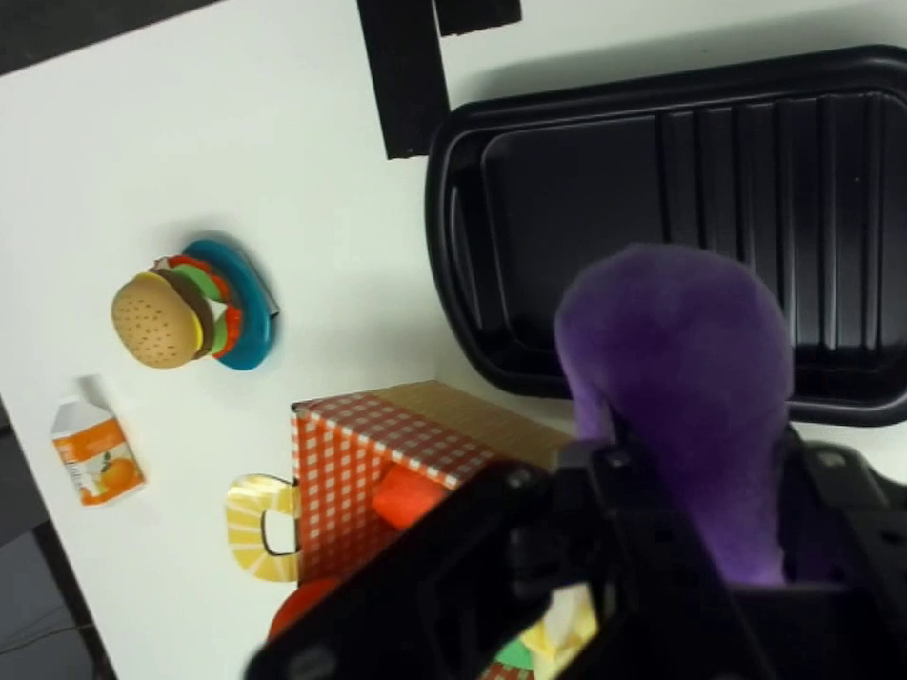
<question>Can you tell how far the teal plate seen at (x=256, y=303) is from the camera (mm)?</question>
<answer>I'd say 495 millimeters.</answer>
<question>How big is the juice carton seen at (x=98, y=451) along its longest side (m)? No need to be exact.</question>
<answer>That's around 0.10 meters.</answer>
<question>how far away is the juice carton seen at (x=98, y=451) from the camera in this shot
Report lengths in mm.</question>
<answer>Maybe 646 millimeters.</answer>
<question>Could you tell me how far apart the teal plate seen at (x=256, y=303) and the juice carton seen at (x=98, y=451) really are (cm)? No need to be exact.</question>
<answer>The distance is about 29 centimeters.</answer>
